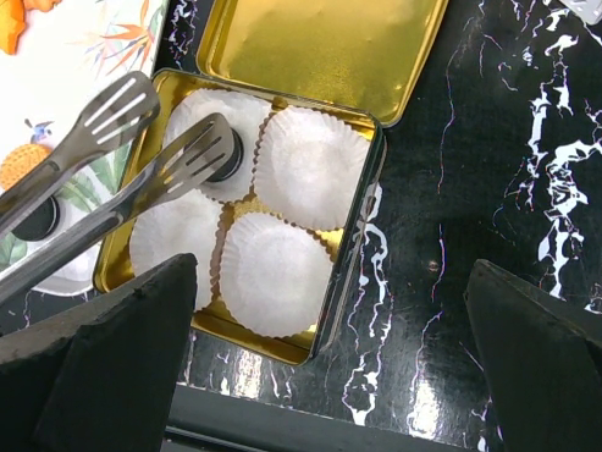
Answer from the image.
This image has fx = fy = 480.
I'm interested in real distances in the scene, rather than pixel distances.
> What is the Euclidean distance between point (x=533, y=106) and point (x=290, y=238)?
7.7 in
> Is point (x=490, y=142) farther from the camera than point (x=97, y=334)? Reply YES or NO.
YES
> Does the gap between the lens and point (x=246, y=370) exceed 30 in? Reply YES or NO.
NO
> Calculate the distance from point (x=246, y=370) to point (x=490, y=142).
9.7 in
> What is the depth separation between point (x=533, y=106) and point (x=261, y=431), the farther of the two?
2.3 in
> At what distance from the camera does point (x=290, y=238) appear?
13.8 in
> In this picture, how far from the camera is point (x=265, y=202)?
13.4 in
